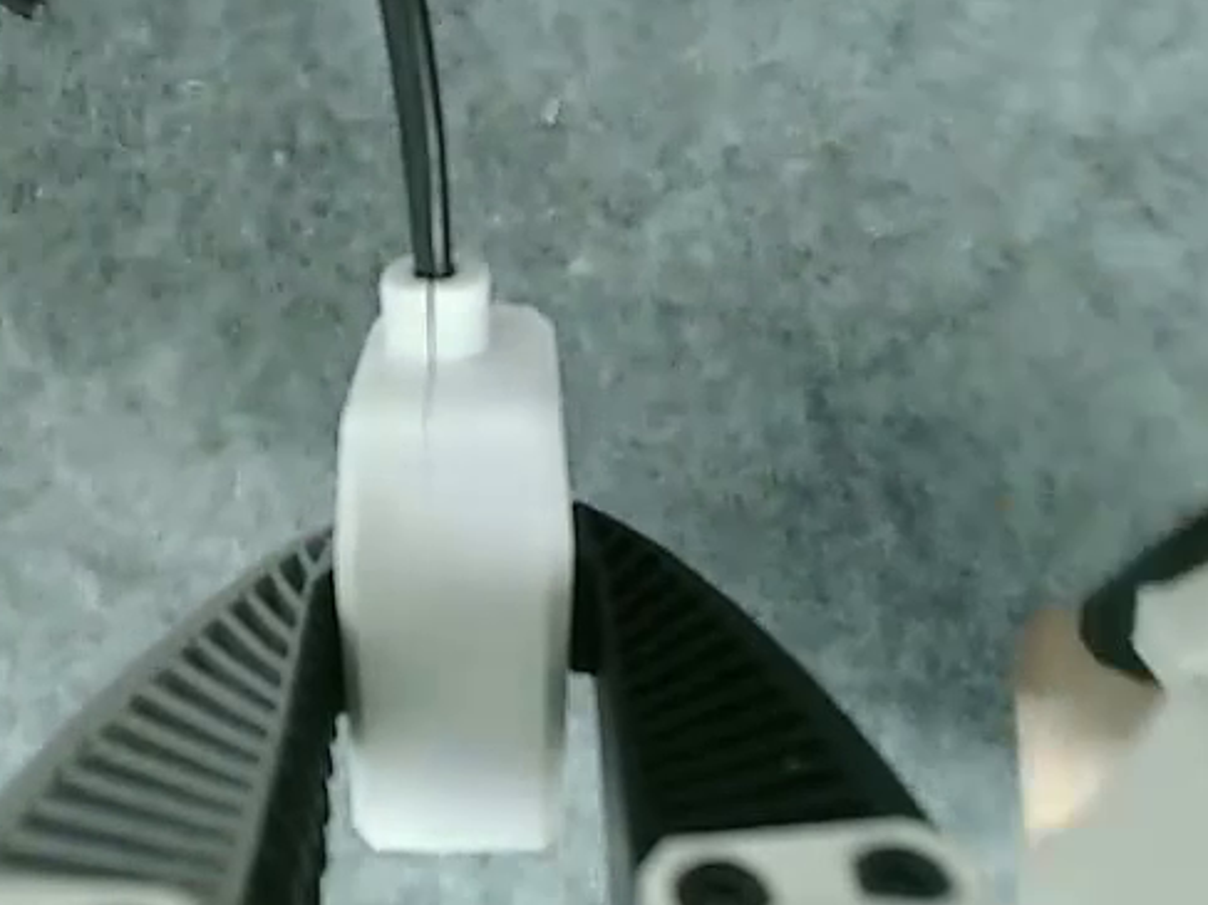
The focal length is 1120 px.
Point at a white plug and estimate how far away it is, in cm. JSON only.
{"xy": [447, 477], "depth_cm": 10.5}
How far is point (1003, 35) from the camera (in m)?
0.137
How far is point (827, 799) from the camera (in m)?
0.083
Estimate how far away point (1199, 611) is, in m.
0.147
